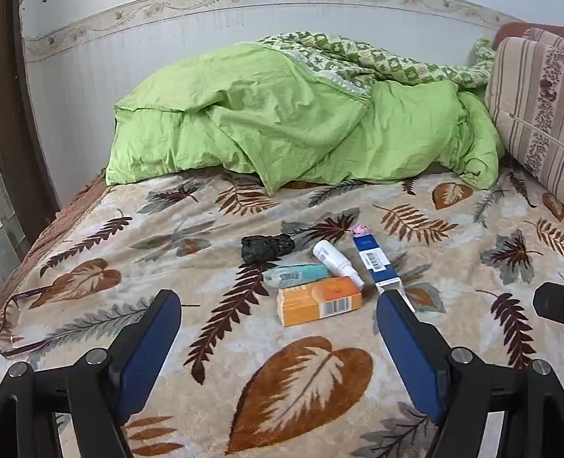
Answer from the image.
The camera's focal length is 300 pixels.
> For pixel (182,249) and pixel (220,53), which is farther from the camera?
pixel (220,53)
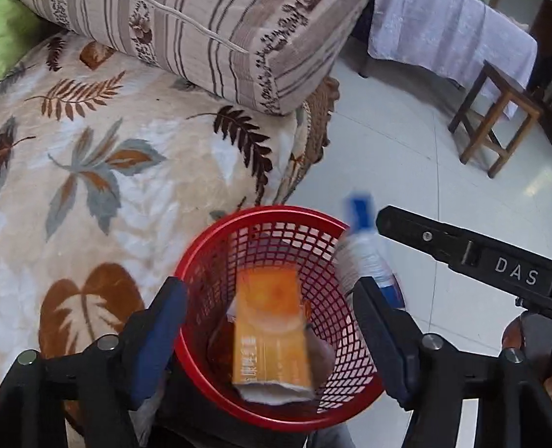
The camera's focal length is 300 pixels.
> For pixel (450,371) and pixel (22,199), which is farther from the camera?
pixel (22,199)
